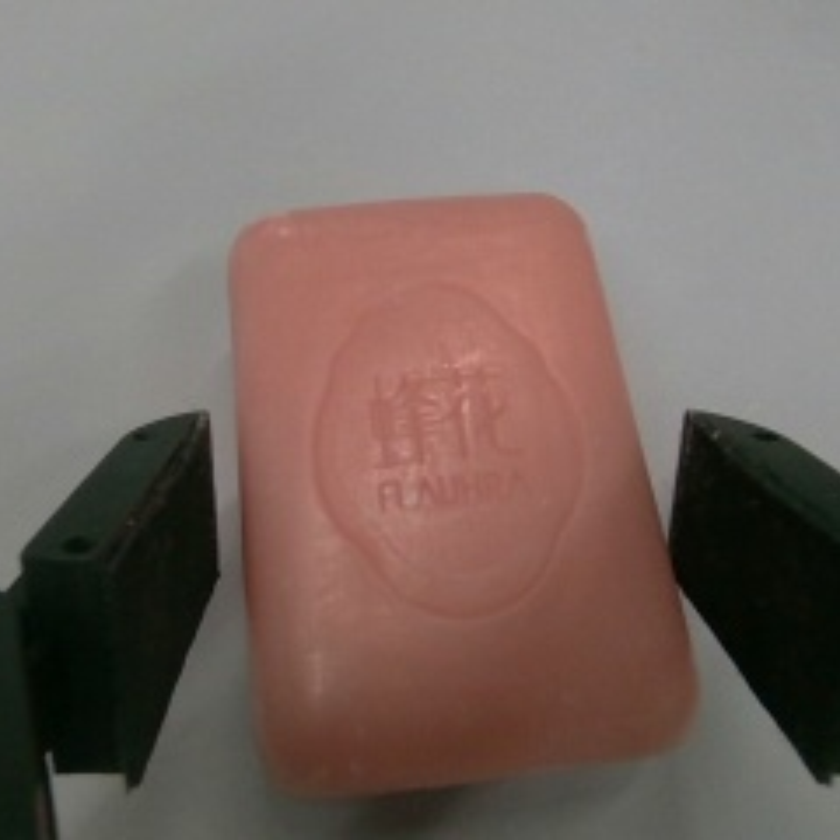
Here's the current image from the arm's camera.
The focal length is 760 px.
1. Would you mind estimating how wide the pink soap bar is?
0.051 meters
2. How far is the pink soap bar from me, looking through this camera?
0.086 meters
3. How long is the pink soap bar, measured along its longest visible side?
0.075 meters
